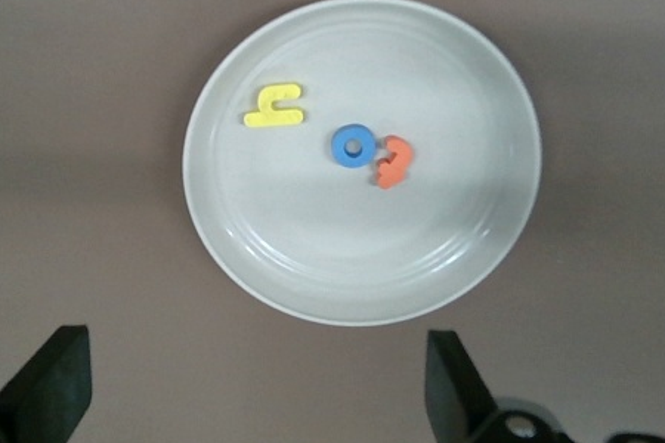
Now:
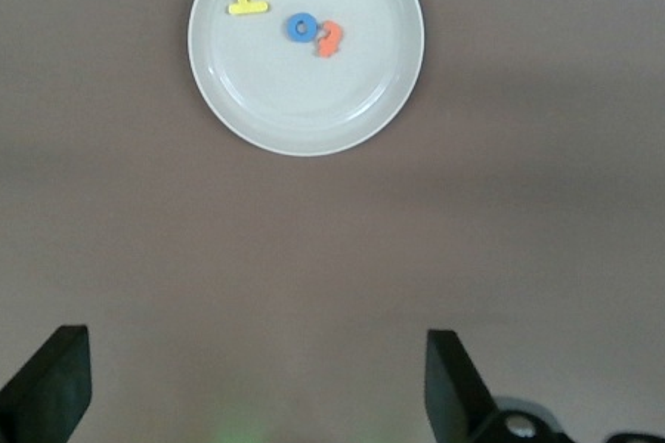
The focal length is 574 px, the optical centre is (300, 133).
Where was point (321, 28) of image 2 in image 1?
[382, 147]
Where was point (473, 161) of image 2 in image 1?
[592, 325]
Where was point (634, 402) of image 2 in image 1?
out of view
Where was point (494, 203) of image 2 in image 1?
[617, 378]
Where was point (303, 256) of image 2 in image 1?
[344, 439]
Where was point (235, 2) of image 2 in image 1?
[255, 109]
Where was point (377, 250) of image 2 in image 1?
hidden
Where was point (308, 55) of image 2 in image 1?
[361, 184]
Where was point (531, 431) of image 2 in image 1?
on the gripper
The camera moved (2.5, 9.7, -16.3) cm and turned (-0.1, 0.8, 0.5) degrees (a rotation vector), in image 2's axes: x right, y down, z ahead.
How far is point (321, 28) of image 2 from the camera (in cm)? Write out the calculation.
Same point in image 1: (382, 147)
Lens distortion: small
Corrected for the turn = (382, 147) rotated by (0.1, -0.8, -0.5) degrees = (374, 145)
Parallax in y = 145 - 28 = 117 px
Pixels from centre = 145 - 133 = 12 px
Depth = (focal length * move down - pixels from centre * move ahead) / parallax = (574 * 9.7 - 12 * (-16.3)) / 117 = (5567.8 - (-195.6)) / 117 = 5763.4 / 117 = 49.3 cm
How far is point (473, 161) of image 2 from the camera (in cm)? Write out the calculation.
Same point in image 1: (592, 325)
Lens distortion: small
Corrected for the turn = (592, 325) rotated by (0.1, -0.8, -0.5) degrees = (583, 320)
Parallax in y = 320 - 161 = 159 px
Pixels from centre = 320 - 133 = 187 px
Depth = (focal length * move down - pixels from centre * move ahead) / parallax = (574 * 9.7 - 187 * (-16.3)) / 159 = (5567.8 - (-3048.1)) / 159 = 8615.9 / 159 = 54.2 cm
